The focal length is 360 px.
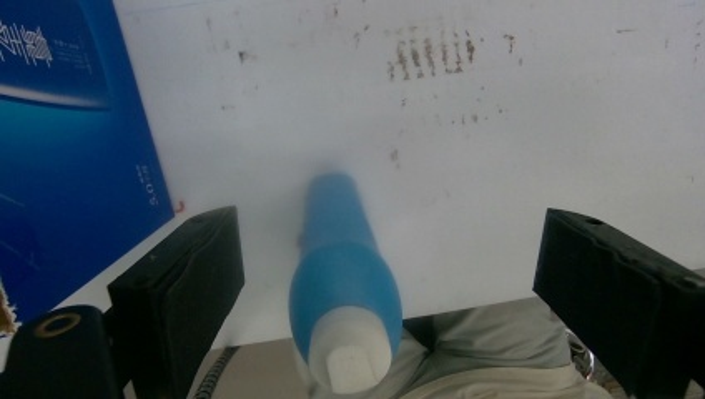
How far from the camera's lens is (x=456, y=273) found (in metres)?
0.348

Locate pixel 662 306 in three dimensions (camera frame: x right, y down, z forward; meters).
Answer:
(0.054, 0.019, 0.063)

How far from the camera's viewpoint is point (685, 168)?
0.335 meters

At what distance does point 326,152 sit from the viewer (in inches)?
12.03

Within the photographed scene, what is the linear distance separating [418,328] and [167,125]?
0.483 meters

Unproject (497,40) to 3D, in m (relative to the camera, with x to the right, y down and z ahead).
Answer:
(0.117, -0.129, 0.290)

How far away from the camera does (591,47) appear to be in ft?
0.977

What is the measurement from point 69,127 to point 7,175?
0.050m

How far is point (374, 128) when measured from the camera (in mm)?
303

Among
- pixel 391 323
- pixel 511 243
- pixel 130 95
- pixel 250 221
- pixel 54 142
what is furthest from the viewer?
pixel 511 243

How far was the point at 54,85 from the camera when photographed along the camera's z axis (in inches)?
7.52

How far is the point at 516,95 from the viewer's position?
0.997 ft

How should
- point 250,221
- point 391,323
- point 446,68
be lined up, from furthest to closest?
point 250,221, point 446,68, point 391,323

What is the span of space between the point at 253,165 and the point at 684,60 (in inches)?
14.88

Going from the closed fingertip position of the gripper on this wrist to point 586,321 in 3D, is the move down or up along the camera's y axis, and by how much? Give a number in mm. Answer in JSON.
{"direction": "down", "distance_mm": 20}

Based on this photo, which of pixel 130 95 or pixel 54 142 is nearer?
pixel 54 142

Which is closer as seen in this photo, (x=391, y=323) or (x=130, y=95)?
(x=391, y=323)

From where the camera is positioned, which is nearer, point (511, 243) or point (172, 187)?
point (172, 187)

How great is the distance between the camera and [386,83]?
294 millimetres

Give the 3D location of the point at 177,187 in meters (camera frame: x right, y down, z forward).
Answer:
(-0.148, -0.011, 0.303)

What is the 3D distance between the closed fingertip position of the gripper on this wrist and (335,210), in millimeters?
111

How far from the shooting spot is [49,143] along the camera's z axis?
18.2 cm

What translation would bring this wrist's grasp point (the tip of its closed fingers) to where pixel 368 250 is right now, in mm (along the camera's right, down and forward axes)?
(-2, 16, 54)

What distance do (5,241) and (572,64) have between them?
1.266ft

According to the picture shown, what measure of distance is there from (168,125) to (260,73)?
0.085 meters

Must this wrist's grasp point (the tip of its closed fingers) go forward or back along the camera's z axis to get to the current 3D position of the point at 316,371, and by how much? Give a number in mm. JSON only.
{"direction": "forward", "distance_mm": 26}

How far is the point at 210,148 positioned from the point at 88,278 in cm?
13.5
